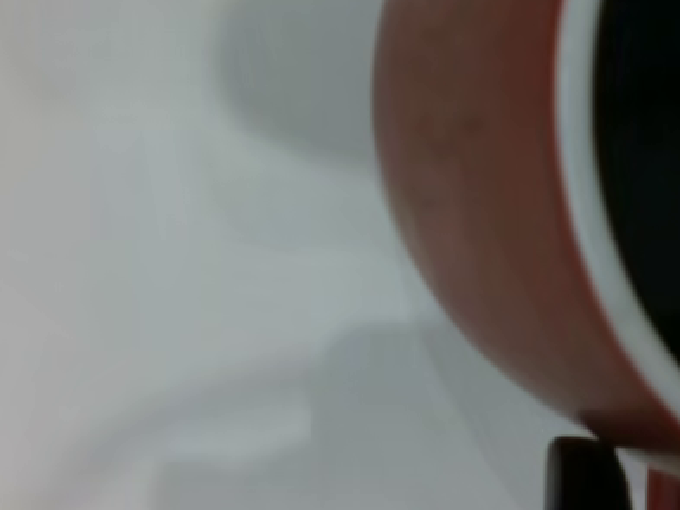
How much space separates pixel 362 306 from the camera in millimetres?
180

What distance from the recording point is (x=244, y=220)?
17.6 centimetres

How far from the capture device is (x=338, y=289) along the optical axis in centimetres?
17.9

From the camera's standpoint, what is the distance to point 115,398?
0.585 feet

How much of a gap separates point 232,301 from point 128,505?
0.038 metres

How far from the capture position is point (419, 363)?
182 millimetres

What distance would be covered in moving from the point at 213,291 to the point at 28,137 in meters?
0.038

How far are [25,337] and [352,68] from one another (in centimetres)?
6.9

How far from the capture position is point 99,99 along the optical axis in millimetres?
171

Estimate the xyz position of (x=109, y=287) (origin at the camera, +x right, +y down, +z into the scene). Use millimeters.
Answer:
(-37, 5, 176)

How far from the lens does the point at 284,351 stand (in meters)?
0.180

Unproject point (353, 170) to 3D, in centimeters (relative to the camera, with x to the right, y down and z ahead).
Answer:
(0.2, -1.4, 17.6)

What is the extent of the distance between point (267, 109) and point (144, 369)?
0.048m

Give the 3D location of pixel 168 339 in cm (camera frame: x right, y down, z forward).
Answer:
(-2.8, 1.4, 17.8)

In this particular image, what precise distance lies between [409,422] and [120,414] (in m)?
0.048

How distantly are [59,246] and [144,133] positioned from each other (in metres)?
0.023

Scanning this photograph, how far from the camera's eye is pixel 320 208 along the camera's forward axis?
6.94 inches

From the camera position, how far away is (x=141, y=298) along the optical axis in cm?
17.6
